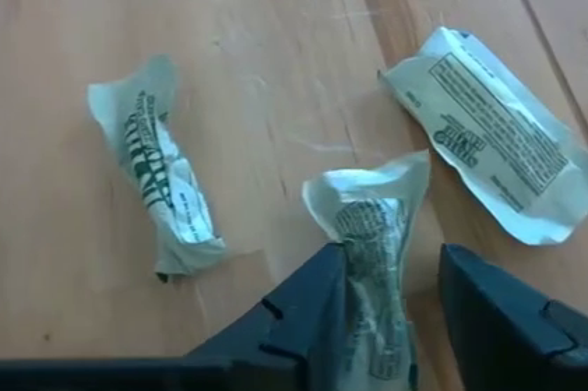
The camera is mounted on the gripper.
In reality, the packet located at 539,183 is 2.9 cm wide.
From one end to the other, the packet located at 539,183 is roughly 5.9 cm.
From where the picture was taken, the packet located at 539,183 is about 11.2 cm away.
